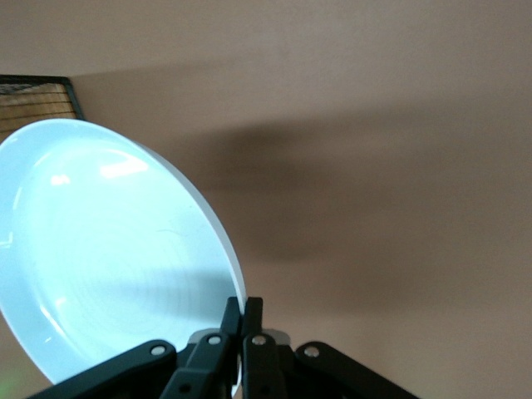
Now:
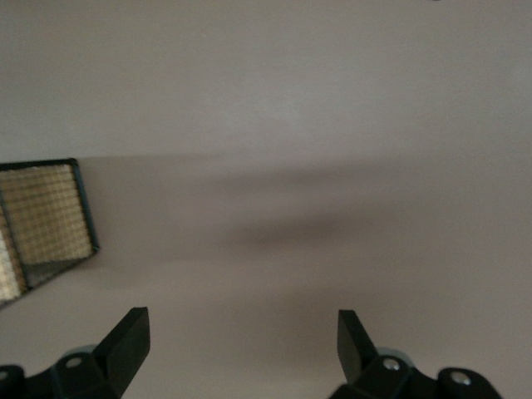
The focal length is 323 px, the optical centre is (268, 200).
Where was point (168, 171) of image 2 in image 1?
[169, 85]
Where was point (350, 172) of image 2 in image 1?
[391, 72]
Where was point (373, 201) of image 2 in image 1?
[420, 109]
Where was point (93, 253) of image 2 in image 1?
hidden
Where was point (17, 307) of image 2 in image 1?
hidden
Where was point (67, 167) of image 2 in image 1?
[60, 87]
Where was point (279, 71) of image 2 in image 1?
out of view
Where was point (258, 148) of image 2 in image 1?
[273, 47]
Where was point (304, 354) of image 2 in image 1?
[333, 290]
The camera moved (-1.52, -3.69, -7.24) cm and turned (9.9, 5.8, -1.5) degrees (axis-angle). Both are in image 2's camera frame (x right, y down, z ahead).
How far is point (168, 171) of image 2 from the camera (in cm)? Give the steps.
Match in image 1: (169, 85)
Lens distortion: small
Corrected for the turn = (169, 85) rotated by (-9.9, -5.8, 1.5) degrees = (140, 139)
Parallax in y = 139 − 171 = -32 px
Pixels from centre = 139 − 200 = -61 px
Depth = (focal length × move down − pixels from centre × move ahead) / parallax = (323 × (-3.69) − (-61) × (-7.24)) / (-32) = (-1191.87 − 441.64) / (-32) = -1633.51 / (-32) = 51.0 cm
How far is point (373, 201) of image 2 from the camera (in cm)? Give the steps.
Match in image 1: (420, 109)
Lens distortion: small
Corrected for the turn = (420, 109) rotated by (-9.9, -5.8, 1.5) degrees = (379, 173)
Parallax in y = 173 − 201 = -28 px
Pixels from centre = 173 − 200 = -27 px
Depth = (focal length × move down − pixels from centre × move ahead) / parallax = (323 × (-3.69) − (-27) × (-7.24)) / (-28) = (-1191.87 − 195.48) / (-28) = -1387.35 / (-28) = 49.5 cm
